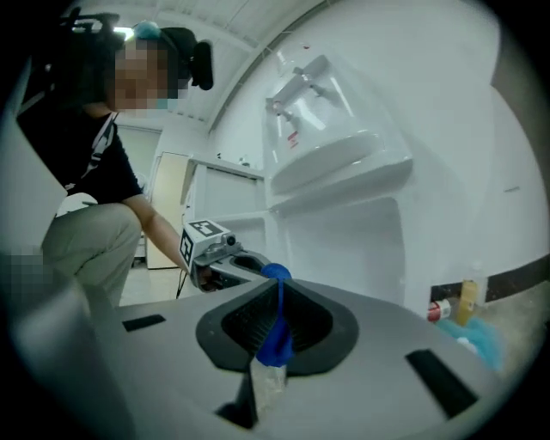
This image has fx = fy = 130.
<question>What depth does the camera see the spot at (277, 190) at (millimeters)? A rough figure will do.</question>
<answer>278</answer>
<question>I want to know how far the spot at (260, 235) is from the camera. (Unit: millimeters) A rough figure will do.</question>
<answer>358</answer>
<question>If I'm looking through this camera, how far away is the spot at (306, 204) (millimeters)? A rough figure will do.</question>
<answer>259</answer>
